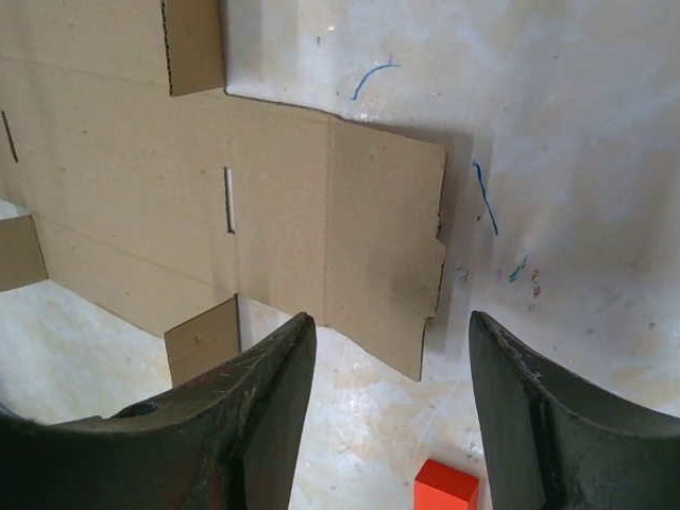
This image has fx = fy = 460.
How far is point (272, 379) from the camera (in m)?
0.097
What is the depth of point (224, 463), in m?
0.071
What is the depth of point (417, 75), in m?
0.144
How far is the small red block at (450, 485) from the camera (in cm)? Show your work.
Physical size ≈ 2.6 cm
Edges: (414, 484), (477, 486)
Size in pixels = √((477 − 414)² + (486 − 484)²) = 63 px
Depth = focal length × physical size ÷ size in pixels = 460 × 2.6 ÷ 63 = 19.0 cm
